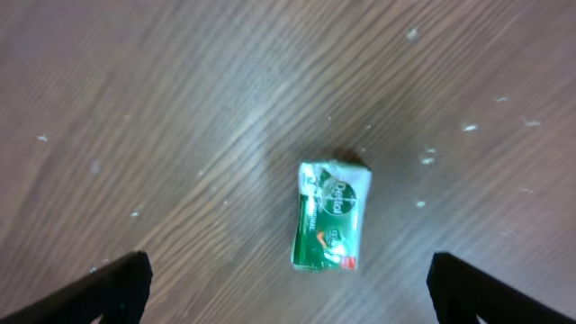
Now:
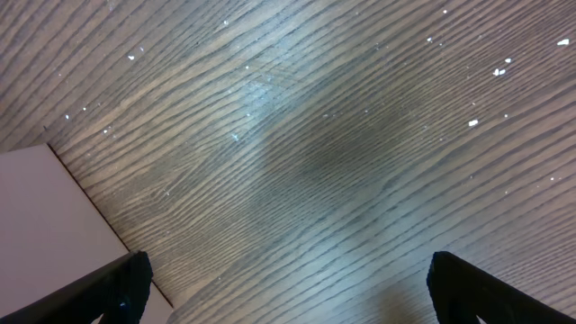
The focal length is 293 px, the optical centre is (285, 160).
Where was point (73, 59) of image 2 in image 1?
[91, 224]
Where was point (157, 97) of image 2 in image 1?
[161, 238]
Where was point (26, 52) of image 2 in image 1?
[55, 226]
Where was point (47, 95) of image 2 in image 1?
[76, 255]
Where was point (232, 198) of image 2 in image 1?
[240, 304]
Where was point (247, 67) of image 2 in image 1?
[225, 199]
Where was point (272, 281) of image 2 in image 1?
out of view
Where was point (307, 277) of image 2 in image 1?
out of view
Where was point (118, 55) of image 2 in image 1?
[124, 213]
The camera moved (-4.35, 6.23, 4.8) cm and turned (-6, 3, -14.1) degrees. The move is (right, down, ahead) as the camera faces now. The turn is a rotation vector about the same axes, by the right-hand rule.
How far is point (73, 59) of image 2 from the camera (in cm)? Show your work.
Same point in image 1: (91, 224)
Lens distortion: small
Corrected for the turn = (91, 224) rotated by (6, -3, 14.1) degrees = (64, 142)
Disparity in y = 142 - 59 = 83 px
Pixels from centre = 142 - 160 = -18 px
Depth = (focal length * move down - pixels from centre * move ahead) / disparity = (293 * 6.23 - (-18) * 4.8) / 83 = (1825.39 - (-86.4)) / 83 = 1911.79 / 83 = 23.0 cm
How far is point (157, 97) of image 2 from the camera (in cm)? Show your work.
Same point in image 1: (161, 238)
Lens distortion: small
Corrected for the turn = (161, 238) rotated by (6, -3, 14.1) degrees = (133, 173)
Disparity in y = 173 - 97 = 76 px
Pixels from centre = 173 - 160 = 13 px
Depth = (focal length * move down - pixels from centre * move ahead) / disparity = (293 * 6.23 - 13 * 4.8) / 76 = (1825.39 - 62.4) / 76 = 1762.99 / 76 = 23.2 cm
